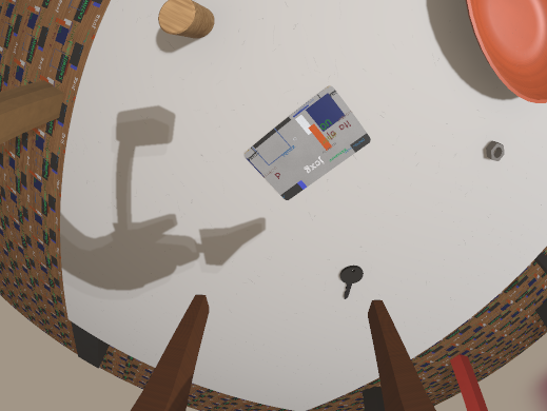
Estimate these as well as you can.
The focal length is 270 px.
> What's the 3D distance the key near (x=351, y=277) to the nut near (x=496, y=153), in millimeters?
roughly 190 millimetres
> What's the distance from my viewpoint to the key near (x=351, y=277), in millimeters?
Looks like 260 millimetres.
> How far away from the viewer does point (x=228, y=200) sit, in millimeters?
Its depth is about 230 millimetres.
